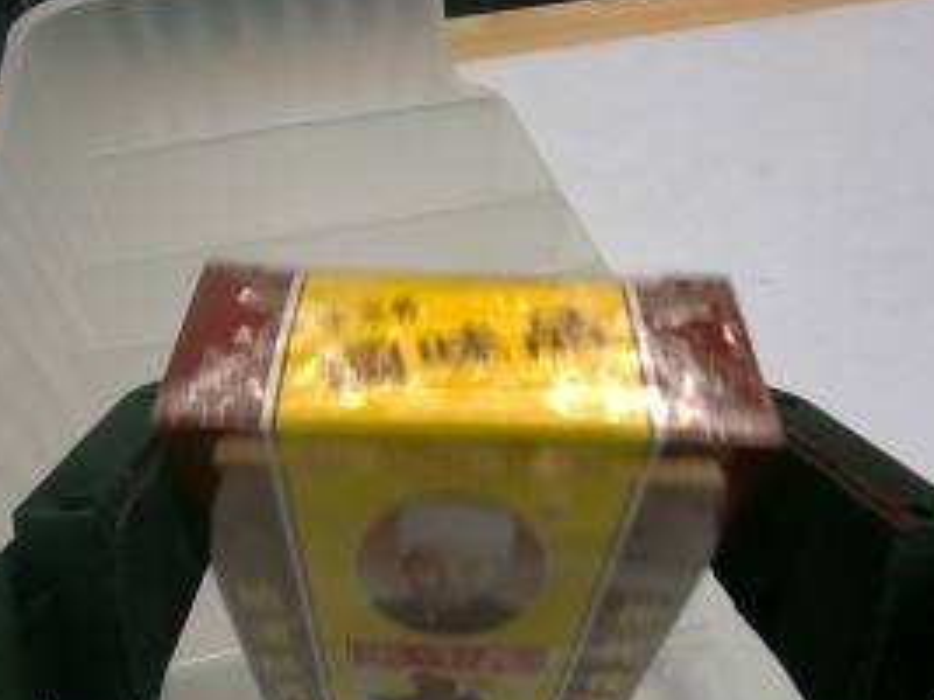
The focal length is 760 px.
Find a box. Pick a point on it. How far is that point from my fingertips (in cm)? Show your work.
Where the fingertips would meet: at (446, 432), depth ≈ 11.4 cm
Box: at (477, 638), depth ≈ 9.6 cm
Ahead = object depth - fingertip depth = 9.6 - 11.4 = -1.8 cm
Right of the fingertips ≈ 0.3 cm
Down from the fingertips ≈ 2.5 cm
Straight-line distance = √(ahead² + right² + down²) = √((-1.8)² + 0.3² + 2.5²) = 3.1 cm
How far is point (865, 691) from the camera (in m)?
0.069
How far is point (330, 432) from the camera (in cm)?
7.5
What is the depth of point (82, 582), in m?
0.067
